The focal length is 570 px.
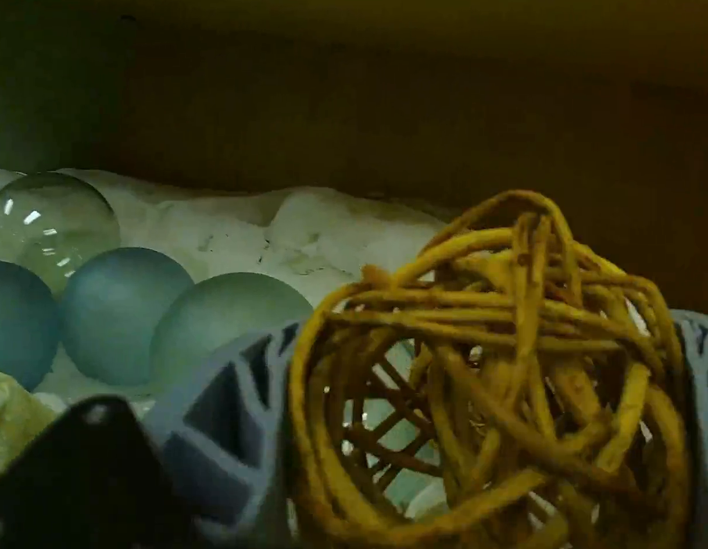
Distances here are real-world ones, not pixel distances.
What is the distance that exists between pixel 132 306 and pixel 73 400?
2.86 inches

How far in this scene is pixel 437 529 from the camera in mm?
84

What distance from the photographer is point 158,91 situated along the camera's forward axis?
0.640 m

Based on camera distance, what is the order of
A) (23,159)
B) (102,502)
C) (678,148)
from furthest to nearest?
(23,159)
(678,148)
(102,502)

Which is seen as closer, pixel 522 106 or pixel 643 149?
pixel 643 149

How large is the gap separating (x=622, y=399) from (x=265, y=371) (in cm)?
6.0

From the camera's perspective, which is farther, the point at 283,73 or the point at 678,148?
the point at 283,73

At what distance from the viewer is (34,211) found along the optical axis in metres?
0.438

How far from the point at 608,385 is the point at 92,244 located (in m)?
0.439

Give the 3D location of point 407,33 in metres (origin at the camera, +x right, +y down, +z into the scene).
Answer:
(0.032, -0.167, 0.379)

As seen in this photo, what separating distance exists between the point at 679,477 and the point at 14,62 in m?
0.637

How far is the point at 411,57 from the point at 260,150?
184 millimetres

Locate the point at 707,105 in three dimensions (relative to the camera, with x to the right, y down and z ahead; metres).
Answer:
(0.260, -0.121, 0.365)

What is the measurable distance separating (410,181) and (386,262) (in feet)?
0.498

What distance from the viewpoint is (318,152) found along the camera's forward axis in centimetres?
54.4

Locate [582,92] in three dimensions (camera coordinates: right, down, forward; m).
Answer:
(0.177, -0.141, 0.412)

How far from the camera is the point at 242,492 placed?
0.081 metres

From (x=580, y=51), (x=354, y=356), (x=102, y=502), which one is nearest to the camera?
(x=102, y=502)

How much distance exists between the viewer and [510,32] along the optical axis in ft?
0.998

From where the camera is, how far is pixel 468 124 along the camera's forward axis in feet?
1.528

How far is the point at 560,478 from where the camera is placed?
0.083 m

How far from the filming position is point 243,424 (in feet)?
0.317

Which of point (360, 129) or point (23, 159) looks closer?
point (360, 129)
